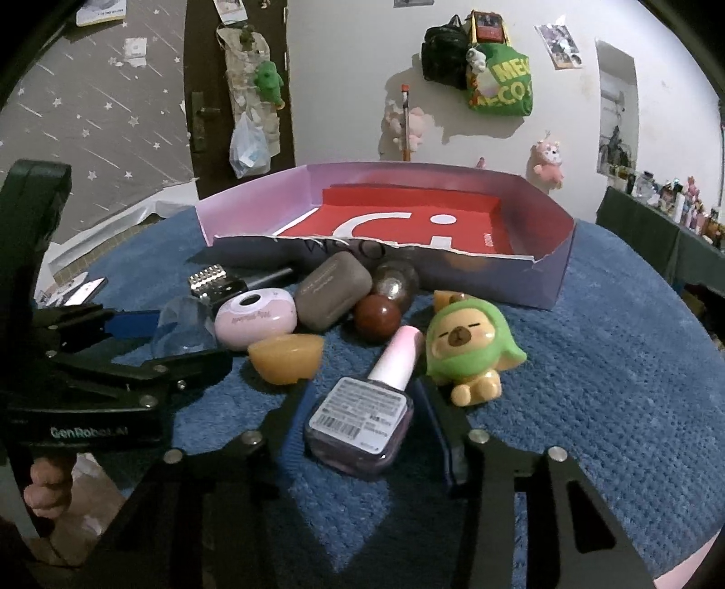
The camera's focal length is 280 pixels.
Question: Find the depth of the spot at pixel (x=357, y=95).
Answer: Depth: 115.4cm.

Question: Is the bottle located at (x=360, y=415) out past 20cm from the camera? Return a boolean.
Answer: false

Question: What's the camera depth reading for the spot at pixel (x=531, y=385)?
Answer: Depth: 12.3cm.

